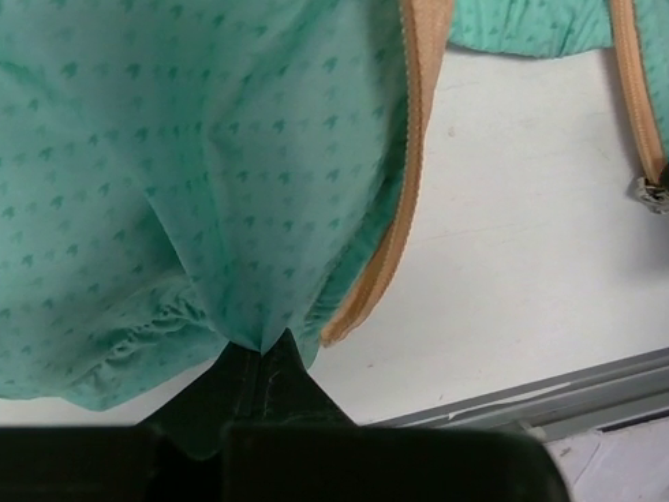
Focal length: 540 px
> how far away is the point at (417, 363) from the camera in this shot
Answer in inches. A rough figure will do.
Roughly 9 in.
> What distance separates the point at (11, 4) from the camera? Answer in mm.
115 mm.
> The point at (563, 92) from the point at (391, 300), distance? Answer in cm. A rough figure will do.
Roughly 10 cm in a straight line.
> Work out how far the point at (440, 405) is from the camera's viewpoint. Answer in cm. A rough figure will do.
The camera is 26 cm from the point at (440, 405).
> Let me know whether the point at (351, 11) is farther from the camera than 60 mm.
Yes.
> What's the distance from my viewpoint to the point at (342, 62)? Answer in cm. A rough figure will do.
Close to 13 cm.
